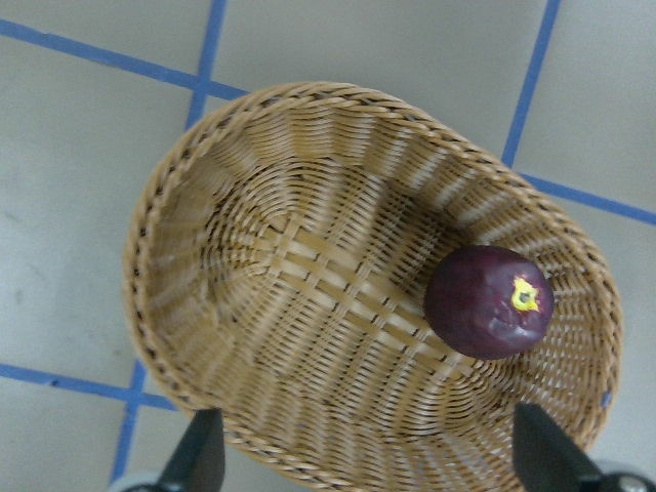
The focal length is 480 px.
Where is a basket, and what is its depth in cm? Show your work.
Location: (294, 224)
Opposite edges: (155, 169), (589, 443)
Apparent span = √((589 − 155)² + (443 − 169)²) = 513 px
Physical span ≈ 34.3 cm
Distance = focal length × physical span ÷ apparent span = 480 × 34.3 ÷ 513 = 32.1 cm
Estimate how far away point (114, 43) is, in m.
0.324
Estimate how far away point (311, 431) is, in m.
0.340
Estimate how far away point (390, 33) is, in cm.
34.6
